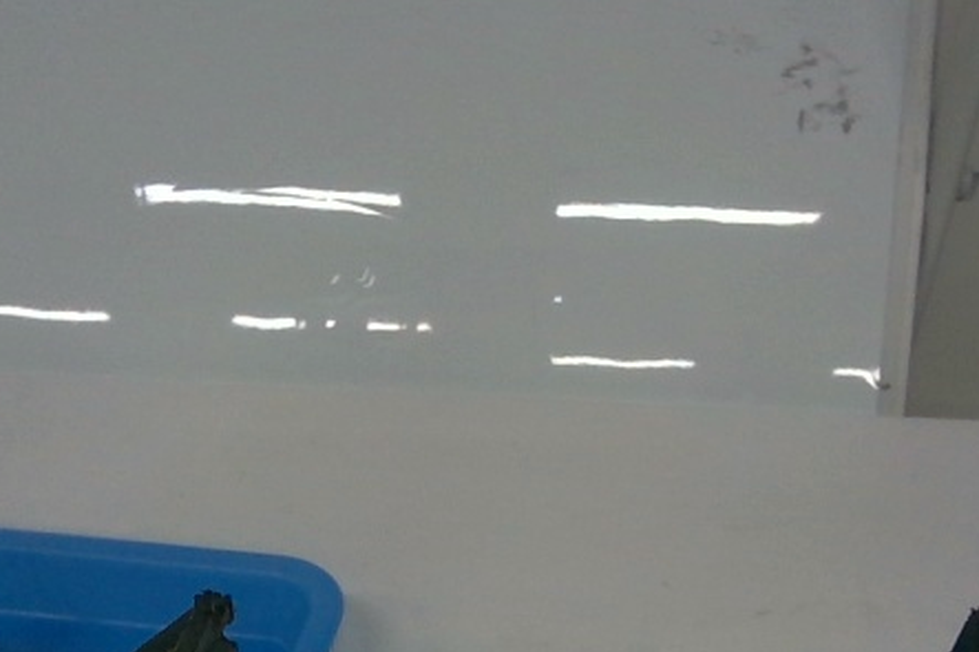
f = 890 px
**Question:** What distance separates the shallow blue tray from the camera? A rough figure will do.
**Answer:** about 39 cm

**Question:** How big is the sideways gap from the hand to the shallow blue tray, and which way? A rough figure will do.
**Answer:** 21 cm left

